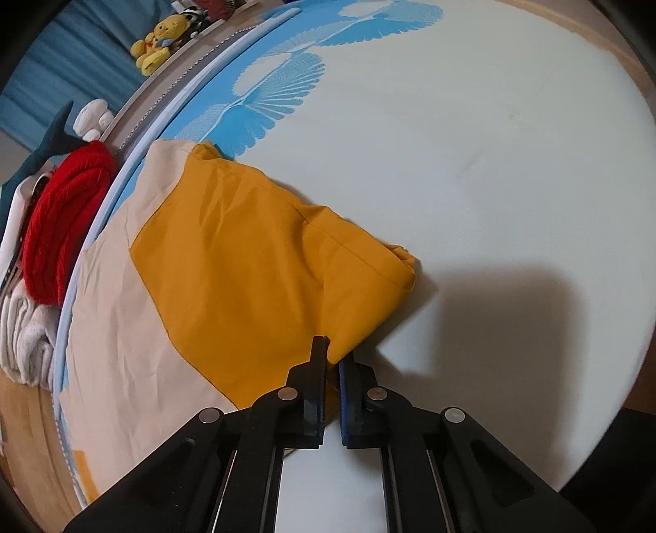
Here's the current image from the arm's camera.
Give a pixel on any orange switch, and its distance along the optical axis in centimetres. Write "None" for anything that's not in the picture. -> None
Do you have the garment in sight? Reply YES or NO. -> YES
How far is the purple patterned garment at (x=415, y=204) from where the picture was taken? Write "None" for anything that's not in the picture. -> None
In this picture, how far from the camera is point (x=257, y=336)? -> It's 13.5cm away.
